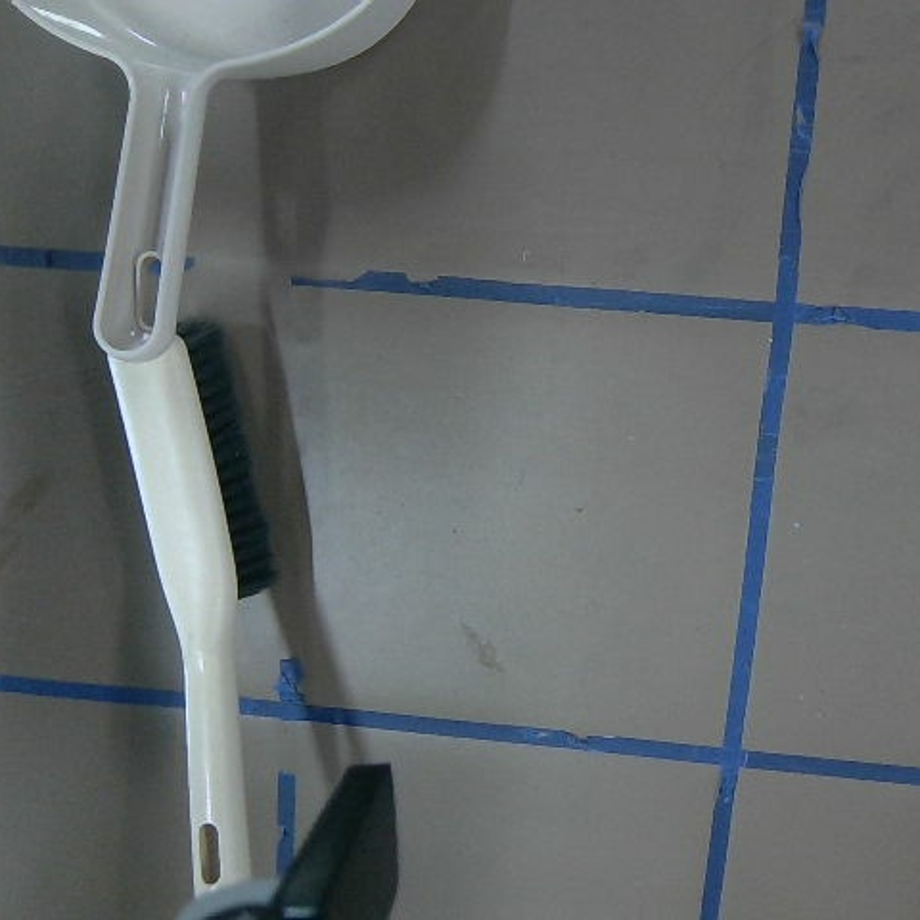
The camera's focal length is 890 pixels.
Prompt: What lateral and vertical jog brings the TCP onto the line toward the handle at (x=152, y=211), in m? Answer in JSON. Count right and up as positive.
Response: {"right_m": -0.201, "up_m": 0.139}

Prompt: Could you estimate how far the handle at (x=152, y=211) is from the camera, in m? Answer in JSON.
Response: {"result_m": 0.382}

